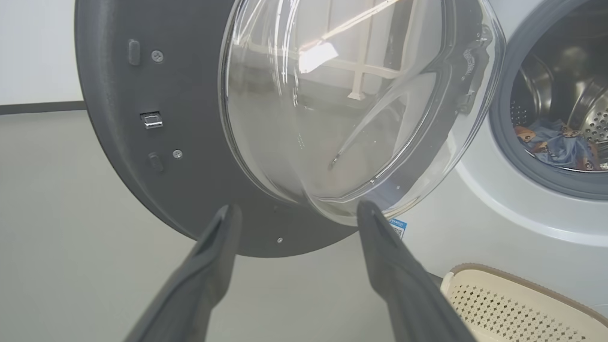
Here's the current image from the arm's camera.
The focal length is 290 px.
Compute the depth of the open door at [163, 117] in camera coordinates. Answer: That's 21 cm.
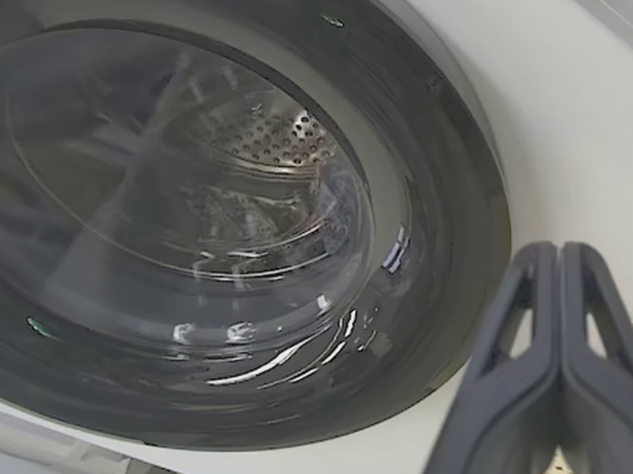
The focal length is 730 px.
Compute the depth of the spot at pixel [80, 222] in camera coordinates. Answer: That's 60 cm.
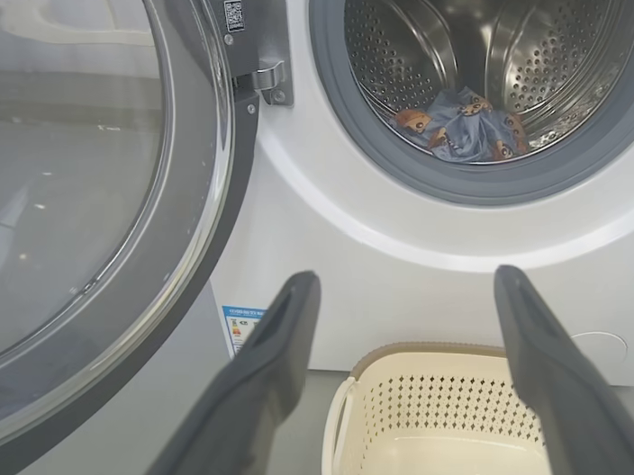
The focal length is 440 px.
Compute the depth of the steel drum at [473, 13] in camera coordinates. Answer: That's 62 cm.
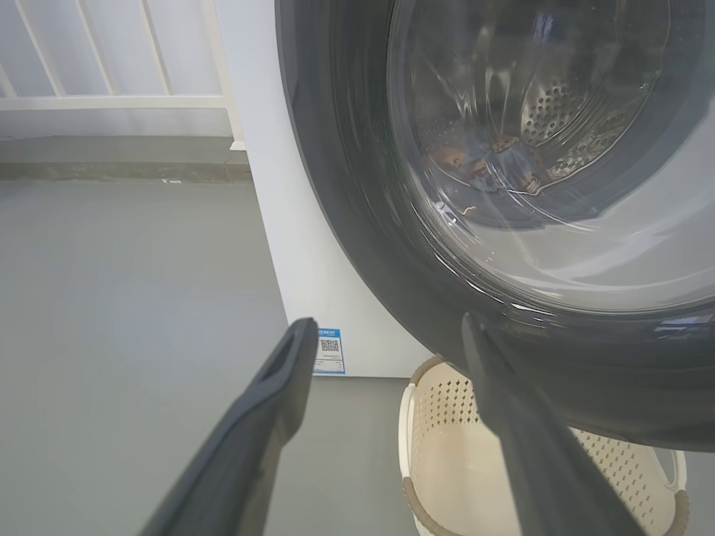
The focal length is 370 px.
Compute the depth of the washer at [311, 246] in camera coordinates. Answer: That's 44 cm.
